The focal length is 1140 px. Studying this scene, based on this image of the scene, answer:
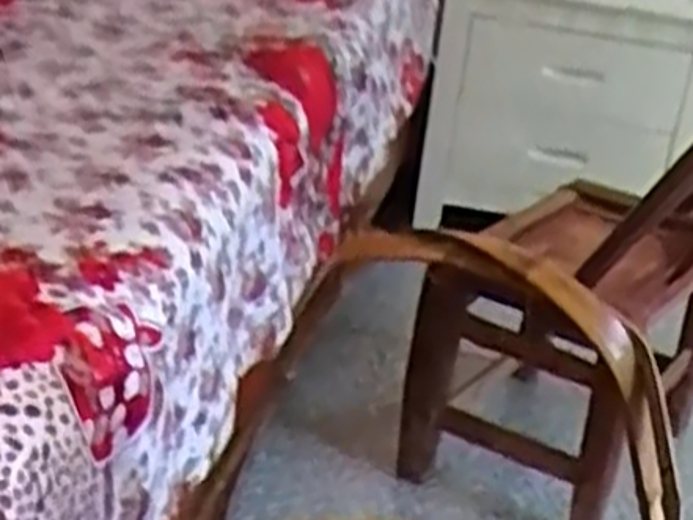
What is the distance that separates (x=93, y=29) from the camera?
1.29m

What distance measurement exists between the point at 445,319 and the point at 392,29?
59.7cm

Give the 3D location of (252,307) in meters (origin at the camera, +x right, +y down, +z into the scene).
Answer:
(-0.090, 0.045, 1.100)

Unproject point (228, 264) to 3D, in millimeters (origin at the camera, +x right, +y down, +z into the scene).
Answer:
(-95, 4, 934)

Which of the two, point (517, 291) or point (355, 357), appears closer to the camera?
point (517, 291)

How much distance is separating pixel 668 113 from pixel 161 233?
130.1cm

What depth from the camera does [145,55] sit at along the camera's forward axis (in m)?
1.18

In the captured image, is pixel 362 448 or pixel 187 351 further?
pixel 362 448

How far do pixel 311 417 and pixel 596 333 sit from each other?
39.63 inches

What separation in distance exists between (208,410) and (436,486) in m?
0.53

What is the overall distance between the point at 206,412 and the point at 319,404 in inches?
23.11

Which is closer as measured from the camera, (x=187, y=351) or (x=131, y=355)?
(x=131, y=355)

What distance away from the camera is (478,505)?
1.36 metres

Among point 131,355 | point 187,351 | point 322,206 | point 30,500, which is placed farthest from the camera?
point 322,206

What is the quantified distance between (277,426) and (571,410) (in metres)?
0.45

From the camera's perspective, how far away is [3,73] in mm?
1097

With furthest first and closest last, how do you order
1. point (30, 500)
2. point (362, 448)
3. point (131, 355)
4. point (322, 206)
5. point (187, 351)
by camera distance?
point (362, 448) → point (322, 206) → point (187, 351) → point (131, 355) → point (30, 500)

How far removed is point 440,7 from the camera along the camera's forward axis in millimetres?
1997

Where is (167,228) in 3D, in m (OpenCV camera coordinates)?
(-0.130, -0.023, 0.842)

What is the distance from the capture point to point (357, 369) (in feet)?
4.98

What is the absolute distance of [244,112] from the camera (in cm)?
106.7

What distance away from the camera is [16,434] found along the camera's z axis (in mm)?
600

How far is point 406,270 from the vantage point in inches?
58.56
